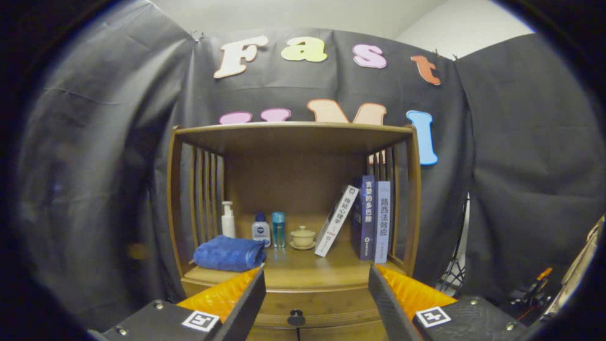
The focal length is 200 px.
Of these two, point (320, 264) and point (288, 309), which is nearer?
point (288, 309)

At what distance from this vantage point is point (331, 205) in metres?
0.744

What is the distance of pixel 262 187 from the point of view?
0.748 metres

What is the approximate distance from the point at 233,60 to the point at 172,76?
1.219ft

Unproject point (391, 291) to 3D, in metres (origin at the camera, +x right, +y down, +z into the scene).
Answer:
(0.050, 0.078, 0.087)

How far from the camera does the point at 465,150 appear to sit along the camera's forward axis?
87.0 cm

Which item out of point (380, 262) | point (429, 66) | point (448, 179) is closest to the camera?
point (380, 262)

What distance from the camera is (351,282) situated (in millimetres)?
365

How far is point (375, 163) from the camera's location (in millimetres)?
683

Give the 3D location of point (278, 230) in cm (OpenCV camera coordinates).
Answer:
(-8.4, 22.3, 63.4)

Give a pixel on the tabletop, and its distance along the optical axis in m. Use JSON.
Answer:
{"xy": [313, 268], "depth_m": 0.460}

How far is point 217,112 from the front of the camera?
2.943 ft

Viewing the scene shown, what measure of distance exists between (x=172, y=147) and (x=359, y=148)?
532mm

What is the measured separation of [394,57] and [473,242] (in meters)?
1.388

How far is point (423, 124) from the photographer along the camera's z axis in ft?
2.869

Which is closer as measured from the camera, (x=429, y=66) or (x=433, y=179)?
(x=433, y=179)

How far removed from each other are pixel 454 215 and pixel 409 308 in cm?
109.1

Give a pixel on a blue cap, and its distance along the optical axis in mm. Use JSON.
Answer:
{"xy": [261, 217], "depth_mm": 656}

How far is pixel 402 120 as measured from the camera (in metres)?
0.893
